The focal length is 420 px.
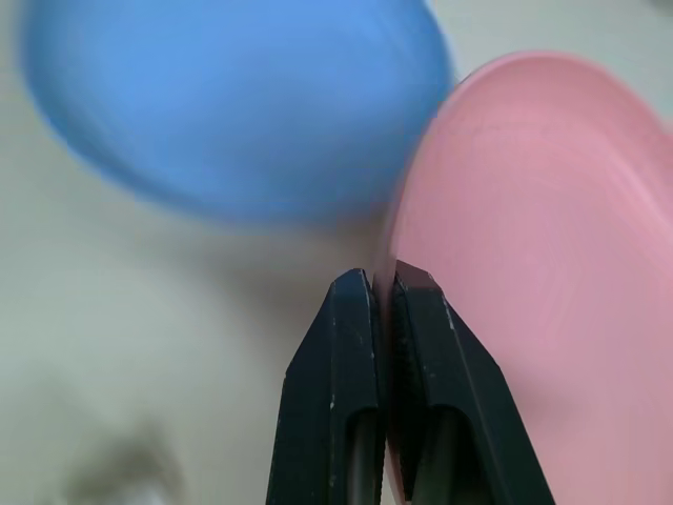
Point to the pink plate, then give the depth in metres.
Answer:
(536, 264), 0.145 metres

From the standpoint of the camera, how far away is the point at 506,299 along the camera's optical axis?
0.132 metres

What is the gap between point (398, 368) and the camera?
7.1cm

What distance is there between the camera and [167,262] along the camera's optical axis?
17.7 cm

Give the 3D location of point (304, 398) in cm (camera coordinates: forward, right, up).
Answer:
(6.2, -0.4, -2.2)

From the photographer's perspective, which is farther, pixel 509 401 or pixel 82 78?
pixel 82 78

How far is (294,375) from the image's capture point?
0.065 metres

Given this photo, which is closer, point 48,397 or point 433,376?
point 433,376

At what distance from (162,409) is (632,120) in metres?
0.227

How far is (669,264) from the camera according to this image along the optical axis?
0.179 meters

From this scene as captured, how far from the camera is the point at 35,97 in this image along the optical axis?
0.582 ft

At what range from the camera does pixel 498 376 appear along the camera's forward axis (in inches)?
2.55

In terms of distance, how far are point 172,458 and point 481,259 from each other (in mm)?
130

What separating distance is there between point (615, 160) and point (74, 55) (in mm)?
252

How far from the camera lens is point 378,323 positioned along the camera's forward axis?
0.241ft

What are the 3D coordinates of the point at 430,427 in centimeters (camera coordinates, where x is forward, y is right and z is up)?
(6.1, 1.5, -2.6)

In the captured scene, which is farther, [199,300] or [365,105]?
[365,105]

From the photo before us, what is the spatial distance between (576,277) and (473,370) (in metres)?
0.115
